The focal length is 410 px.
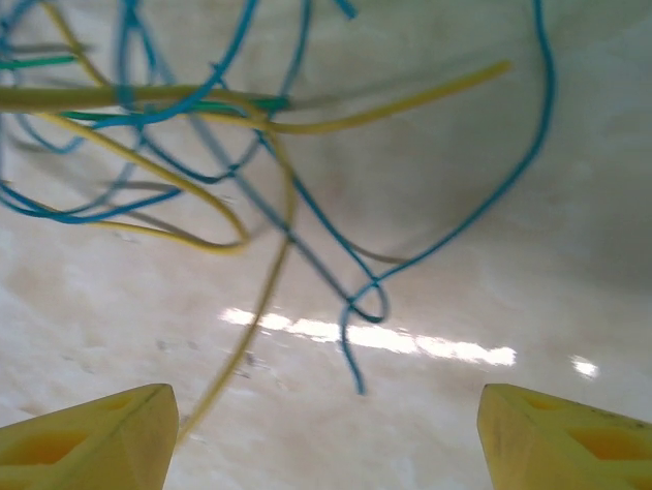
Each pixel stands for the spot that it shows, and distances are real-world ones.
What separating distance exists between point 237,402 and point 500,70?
0.163 metres

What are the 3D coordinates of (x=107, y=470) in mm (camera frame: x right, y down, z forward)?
(-36, 38, 67)

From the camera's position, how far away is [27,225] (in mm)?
199

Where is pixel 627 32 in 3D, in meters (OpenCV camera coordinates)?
(0.080, -0.056, 0.107)

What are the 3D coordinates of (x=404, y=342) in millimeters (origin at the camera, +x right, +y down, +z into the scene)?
(28, 35, 147)

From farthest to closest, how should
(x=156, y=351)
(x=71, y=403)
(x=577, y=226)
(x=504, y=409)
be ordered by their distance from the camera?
1. (x=71, y=403)
2. (x=156, y=351)
3. (x=577, y=226)
4. (x=504, y=409)

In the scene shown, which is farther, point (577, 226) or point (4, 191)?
point (4, 191)

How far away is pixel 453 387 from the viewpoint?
144mm

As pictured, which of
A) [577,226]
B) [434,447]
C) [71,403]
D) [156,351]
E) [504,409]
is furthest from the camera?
[71,403]

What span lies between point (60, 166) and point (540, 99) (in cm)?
19.5

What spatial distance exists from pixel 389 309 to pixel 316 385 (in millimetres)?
46

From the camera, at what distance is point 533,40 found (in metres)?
0.115

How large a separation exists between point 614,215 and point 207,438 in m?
0.187

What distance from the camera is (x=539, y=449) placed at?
68mm

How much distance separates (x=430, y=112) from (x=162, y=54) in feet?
0.339

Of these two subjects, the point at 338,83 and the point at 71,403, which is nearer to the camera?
the point at 338,83

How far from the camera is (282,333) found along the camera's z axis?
0.163m

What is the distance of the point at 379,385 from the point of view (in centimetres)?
15.4

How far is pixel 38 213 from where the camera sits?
0.195 m

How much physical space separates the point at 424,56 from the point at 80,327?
19.9 centimetres

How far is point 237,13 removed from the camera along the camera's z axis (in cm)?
14.1

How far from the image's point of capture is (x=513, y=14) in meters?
0.115

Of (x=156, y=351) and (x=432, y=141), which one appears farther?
(x=156, y=351)
